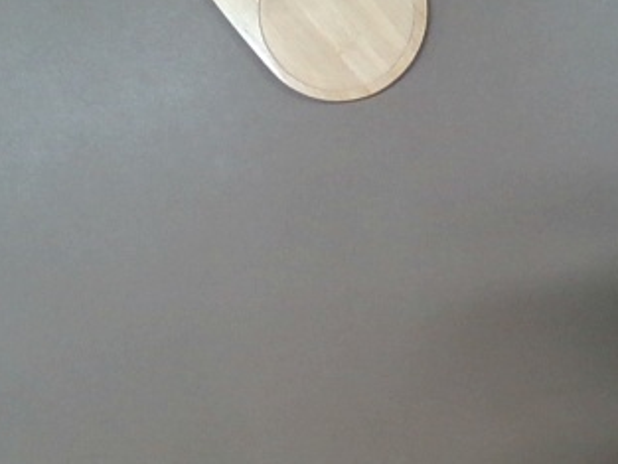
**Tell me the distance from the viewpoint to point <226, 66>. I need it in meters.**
0.610

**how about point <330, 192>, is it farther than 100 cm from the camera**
nope

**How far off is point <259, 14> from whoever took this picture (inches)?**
23.4

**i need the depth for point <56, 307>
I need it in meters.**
0.643

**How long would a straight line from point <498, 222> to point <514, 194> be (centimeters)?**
2.5

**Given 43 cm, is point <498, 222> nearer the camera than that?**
nope

